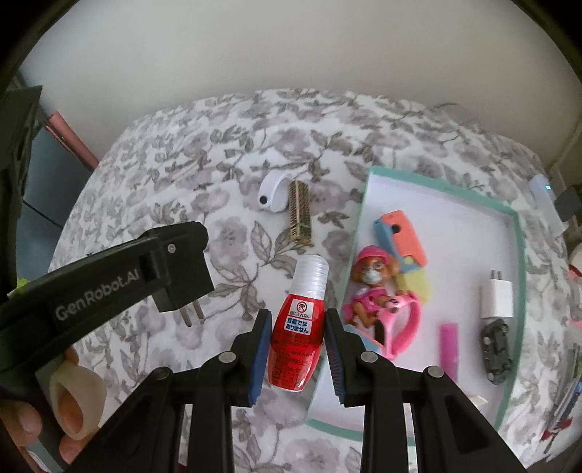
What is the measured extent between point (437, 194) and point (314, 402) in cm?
28.9

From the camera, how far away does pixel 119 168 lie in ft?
1.440

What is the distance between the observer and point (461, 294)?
201 mm

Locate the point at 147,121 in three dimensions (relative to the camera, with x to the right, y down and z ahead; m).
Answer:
(-0.491, -0.448, 0.521)

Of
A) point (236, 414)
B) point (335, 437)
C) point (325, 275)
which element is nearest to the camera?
point (325, 275)

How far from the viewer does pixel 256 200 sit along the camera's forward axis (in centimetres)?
29.6

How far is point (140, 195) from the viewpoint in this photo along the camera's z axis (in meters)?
0.363

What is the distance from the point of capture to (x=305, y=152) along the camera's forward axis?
0.313m

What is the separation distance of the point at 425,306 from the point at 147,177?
1.754 ft

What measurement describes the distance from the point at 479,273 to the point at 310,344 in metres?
0.236

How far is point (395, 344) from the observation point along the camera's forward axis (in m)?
0.190

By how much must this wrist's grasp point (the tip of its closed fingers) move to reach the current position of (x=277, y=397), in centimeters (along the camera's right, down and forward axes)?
(-2.0, 11.3, 7.4)

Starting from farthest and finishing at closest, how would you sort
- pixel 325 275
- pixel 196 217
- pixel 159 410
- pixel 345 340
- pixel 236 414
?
pixel 196 217, pixel 236 414, pixel 325 275, pixel 345 340, pixel 159 410

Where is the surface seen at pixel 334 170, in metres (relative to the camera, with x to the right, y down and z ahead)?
(0.055, -0.119, 0.292)

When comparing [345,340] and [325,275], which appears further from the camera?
[325,275]

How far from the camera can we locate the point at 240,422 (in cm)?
19.6

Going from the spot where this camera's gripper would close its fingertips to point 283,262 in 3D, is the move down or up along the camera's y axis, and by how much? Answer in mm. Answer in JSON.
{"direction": "up", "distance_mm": 30}

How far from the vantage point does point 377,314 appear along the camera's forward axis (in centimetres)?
19.2

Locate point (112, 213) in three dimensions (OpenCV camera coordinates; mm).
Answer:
(-407, -97, 370)

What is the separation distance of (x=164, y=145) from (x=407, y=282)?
0.552 metres

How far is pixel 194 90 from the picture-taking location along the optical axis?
467mm

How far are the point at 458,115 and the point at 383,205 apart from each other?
0.335 meters

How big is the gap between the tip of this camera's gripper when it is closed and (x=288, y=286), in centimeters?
11.7

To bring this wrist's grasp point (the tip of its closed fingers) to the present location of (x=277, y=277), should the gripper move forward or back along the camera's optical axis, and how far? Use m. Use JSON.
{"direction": "forward", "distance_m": 0.124}

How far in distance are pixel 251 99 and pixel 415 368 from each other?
565 mm

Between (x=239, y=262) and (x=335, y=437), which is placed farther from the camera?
(x=239, y=262)

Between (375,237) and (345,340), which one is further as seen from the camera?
(375,237)
